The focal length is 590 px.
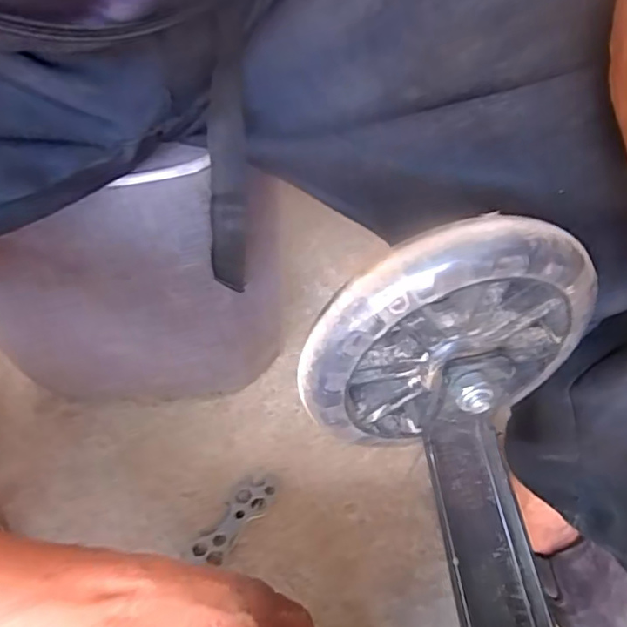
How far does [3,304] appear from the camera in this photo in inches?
20.51

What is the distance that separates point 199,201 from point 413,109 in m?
0.200

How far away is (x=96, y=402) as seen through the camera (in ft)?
2.264

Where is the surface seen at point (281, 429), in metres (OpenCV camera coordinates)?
(-0.034, 0.133, 0.664)

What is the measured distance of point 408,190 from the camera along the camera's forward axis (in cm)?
28.6

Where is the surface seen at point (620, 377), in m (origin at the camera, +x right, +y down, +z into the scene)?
(0.134, 0.028, 0.245)

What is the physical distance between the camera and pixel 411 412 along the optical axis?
23.0 centimetres

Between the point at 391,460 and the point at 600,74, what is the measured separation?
49.2 centimetres

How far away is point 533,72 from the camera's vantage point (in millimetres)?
240

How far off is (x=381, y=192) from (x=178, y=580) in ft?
0.682

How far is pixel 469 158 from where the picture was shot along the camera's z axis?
242 millimetres

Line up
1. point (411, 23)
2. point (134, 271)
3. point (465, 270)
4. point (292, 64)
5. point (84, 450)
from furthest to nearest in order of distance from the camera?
point (84, 450) → point (134, 271) → point (292, 64) → point (411, 23) → point (465, 270)

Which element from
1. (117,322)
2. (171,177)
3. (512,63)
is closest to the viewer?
(512,63)

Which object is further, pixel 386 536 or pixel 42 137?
pixel 386 536

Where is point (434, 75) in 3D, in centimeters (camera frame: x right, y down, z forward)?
(5.7, -10.8, 27.8)

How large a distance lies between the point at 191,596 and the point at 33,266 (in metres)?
0.361

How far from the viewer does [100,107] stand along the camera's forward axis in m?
0.349

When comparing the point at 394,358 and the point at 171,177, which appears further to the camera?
the point at 171,177

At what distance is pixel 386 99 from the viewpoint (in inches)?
11.90

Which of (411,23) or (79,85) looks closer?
(411,23)

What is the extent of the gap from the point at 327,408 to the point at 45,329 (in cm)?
42.6

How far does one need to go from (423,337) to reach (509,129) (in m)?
0.099

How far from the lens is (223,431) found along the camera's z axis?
0.660m
